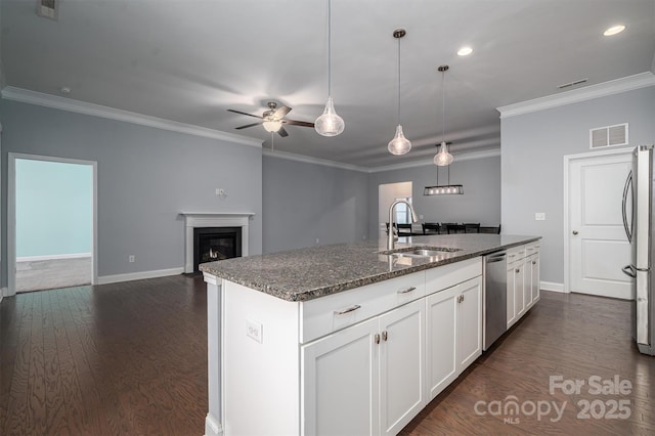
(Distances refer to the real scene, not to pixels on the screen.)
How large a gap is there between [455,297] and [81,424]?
2.25 m

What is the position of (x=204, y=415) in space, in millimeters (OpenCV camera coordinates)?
(-698, 1114, 1683)

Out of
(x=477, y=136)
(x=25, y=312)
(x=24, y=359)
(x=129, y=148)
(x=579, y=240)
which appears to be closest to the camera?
(x=24, y=359)

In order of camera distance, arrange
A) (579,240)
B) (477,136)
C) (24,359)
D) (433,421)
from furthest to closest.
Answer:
(477,136) > (579,240) > (24,359) > (433,421)

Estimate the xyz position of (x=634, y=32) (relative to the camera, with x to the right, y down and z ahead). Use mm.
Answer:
(2838, -1720, 2754)

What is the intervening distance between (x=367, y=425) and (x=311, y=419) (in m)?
0.35

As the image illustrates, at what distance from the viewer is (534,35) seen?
9.07ft

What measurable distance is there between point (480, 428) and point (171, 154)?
573 cm

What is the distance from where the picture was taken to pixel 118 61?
3221 millimetres

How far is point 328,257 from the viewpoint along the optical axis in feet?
6.06

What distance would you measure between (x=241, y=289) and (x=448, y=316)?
1.27m

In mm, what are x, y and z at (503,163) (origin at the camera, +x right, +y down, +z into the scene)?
(2798, -873, 4742)

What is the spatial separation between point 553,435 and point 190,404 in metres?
1.98

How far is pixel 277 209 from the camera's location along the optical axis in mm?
7668

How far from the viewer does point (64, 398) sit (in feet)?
5.99

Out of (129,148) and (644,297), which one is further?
(129,148)

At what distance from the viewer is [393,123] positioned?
537 cm

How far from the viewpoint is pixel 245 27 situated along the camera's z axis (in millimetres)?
2648

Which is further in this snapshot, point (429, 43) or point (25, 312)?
point (25, 312)

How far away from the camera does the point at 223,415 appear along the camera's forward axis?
4.73 feet

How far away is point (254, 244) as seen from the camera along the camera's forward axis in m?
6.61

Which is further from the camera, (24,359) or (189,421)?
(24,359)

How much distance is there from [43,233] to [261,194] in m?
5.82
